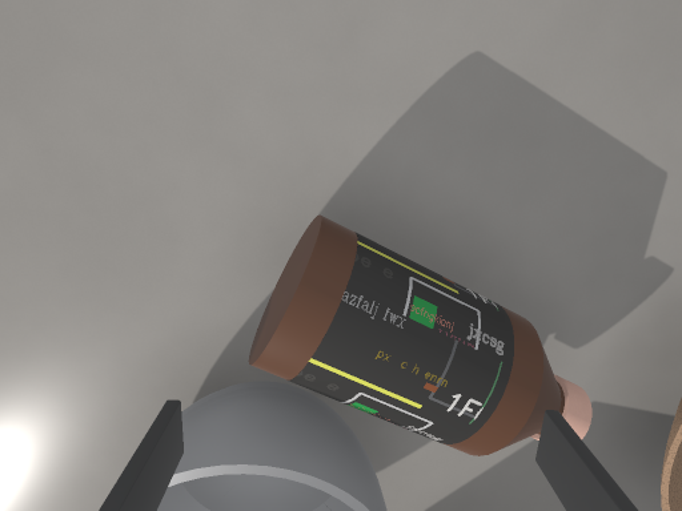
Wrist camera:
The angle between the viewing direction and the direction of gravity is 20 degrees.
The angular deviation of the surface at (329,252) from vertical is 34 degrees.
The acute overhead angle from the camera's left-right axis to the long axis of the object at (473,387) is 28 degrees.
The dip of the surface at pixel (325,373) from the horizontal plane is 18 degrees.
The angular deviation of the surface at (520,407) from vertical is 75 degrees.
